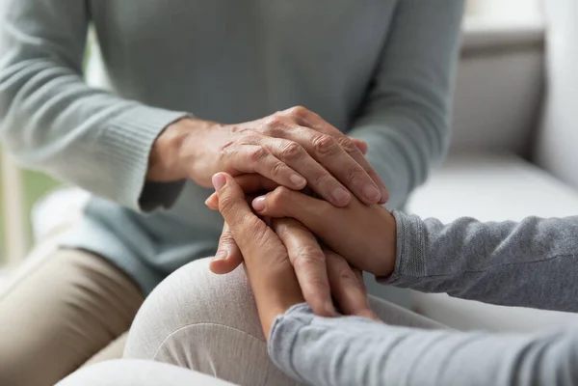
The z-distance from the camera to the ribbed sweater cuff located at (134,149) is 811 mm.
